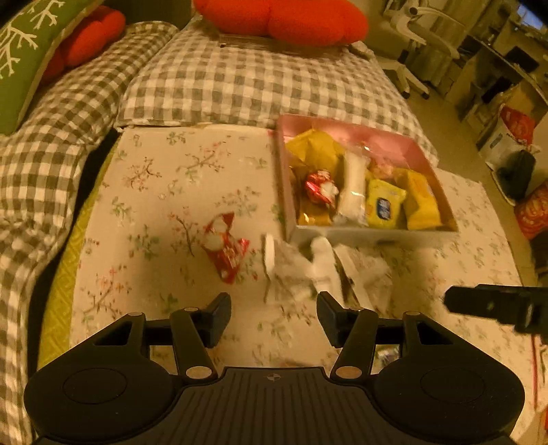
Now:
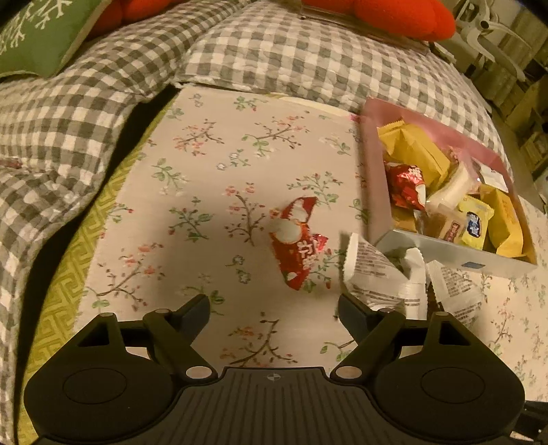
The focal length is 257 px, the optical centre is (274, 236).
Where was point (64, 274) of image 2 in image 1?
[54, 301]
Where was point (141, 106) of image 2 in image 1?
[92, 154]
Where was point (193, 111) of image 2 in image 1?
[134, 151]
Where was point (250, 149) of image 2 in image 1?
[183, 178]
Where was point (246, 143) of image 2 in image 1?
[179, 173]
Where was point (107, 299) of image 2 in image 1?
[91, 314]
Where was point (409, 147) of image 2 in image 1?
[317, 153]
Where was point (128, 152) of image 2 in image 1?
[88, 195]
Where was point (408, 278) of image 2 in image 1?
[311, 262]
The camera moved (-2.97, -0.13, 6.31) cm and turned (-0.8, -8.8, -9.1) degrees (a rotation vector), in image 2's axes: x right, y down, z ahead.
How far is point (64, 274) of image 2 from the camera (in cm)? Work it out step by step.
In image 1: (54, 301)
Lens distortion: too large to triangulate
Estimated depth: about 16.8 cm
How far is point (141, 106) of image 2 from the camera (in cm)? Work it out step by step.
In image 1: (92, 154)
Lens distortion: too large to triangulate
Estimated depth: about 24.4 cm
